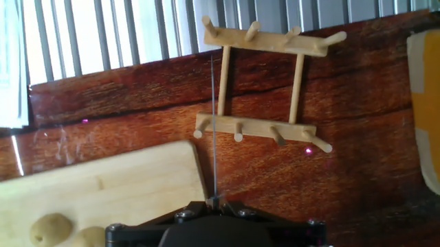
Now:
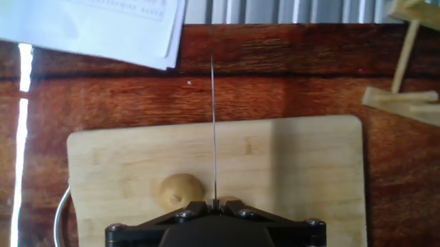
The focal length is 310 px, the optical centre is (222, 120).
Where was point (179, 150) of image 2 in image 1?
[43, 195]
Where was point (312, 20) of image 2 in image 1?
[140, 61]
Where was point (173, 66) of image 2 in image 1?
[27, 123]
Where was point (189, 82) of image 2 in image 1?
[45, 134]
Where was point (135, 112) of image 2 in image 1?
[8, 167]
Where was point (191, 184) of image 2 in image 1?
[53, 223]
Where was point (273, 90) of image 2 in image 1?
[119, 128]
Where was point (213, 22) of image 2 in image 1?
[55, 79]
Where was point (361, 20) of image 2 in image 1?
[184, 53]
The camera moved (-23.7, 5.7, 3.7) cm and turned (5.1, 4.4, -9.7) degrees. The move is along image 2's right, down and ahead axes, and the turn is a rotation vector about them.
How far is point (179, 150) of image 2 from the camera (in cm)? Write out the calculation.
Match in image 1: (43, 195)
Lens distortion: small
Corrected for the turn = (43, 195) rotated by (-5.1, -4.4, 9.7) degrees = (-8, 193)
Shift in x = -8 - 179 = -187 px
Pixels from centre = -8 - 222 = -230 px
Depth = (focal length × move right - pixels from centre × move ahead) / shift = (310 × (-23.7) - (-230) × 3.7) / (-187) = (-7347 - (-851)) / (-187) = -6496 / (-187) = 34.7 cm
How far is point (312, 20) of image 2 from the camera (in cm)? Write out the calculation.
Match in image 1: (140, 61)
Lens distortion: small
Corrected for the turn = (140, 61) rotated by (-5.1, -4.4, 9.7) degrees = (124, 73)
Shift in x = 124 - 312 = -188 px
Pixels from centre = 124 - 222 = -98 px
Depth = (focal length × move right - pixels from centre × move ahead) / shift = (310 × (-23.7) - (-98) × 3.7) / (-188) = (-7347 - (-362.6)) / (-188) = -6984.4 / (-188) = 37.2 cm
